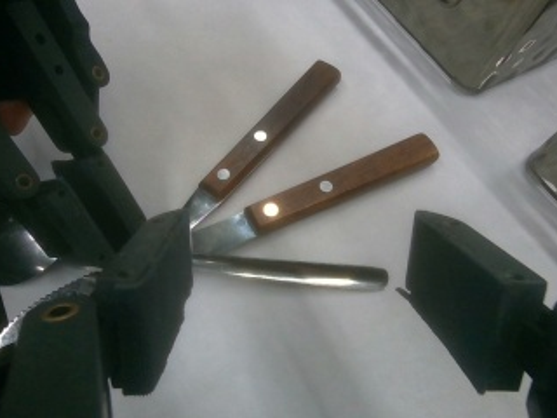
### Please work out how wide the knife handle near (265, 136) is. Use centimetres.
1.4 centimetres.

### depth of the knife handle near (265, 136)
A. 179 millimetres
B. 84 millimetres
A

